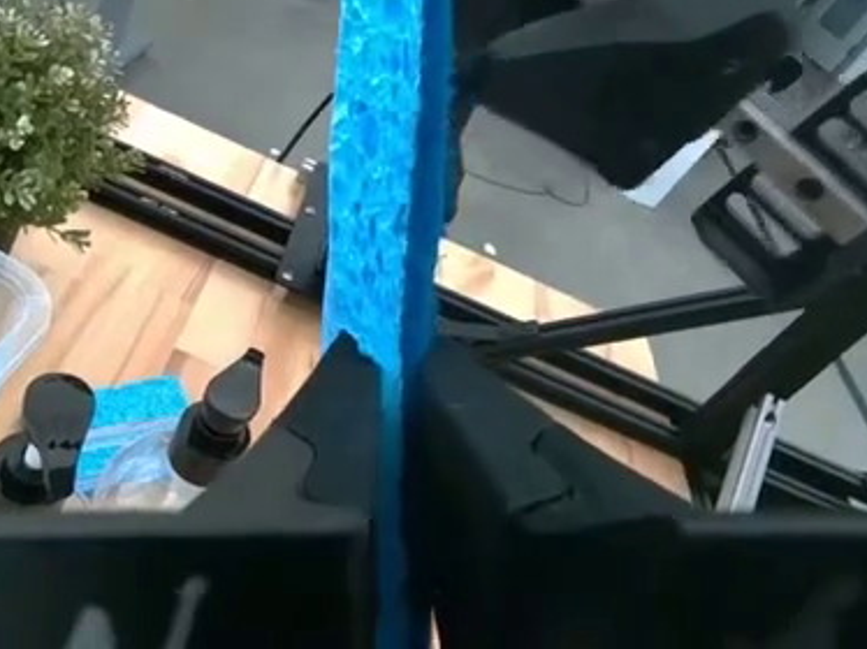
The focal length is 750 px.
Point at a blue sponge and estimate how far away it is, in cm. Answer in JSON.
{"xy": [395, 54], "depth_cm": 9.7}
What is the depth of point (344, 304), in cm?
9.6
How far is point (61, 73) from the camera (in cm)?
42.6
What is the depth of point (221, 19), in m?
3.14
